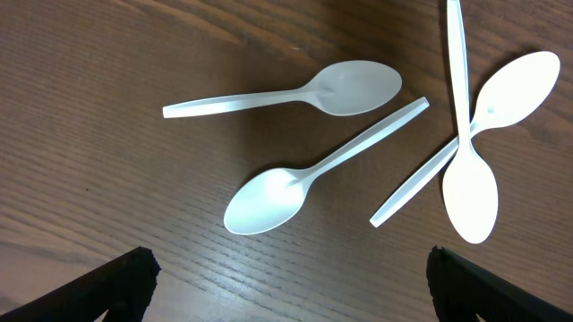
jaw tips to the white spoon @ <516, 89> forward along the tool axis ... 134 millimeters
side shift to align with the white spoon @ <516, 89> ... 161 millimeters right
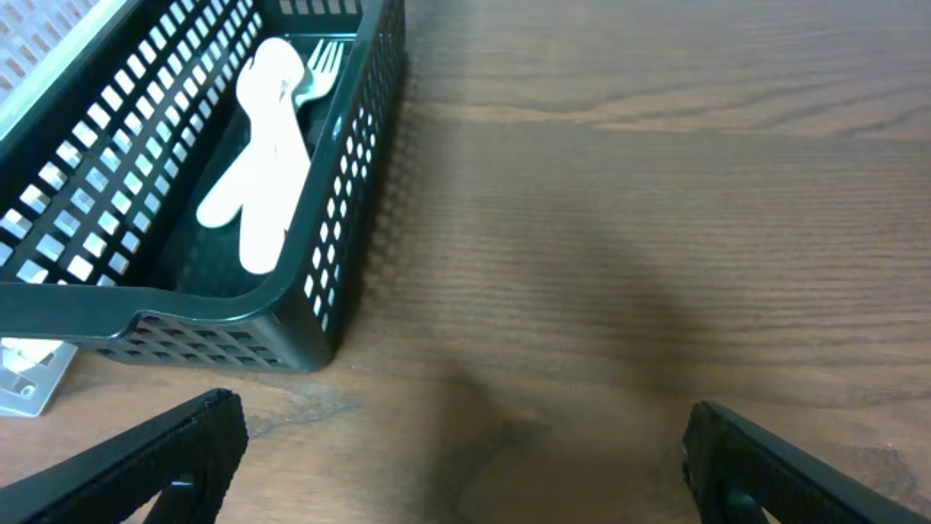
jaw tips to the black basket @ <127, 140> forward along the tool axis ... 156 millimeters
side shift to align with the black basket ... 162 millimeters left
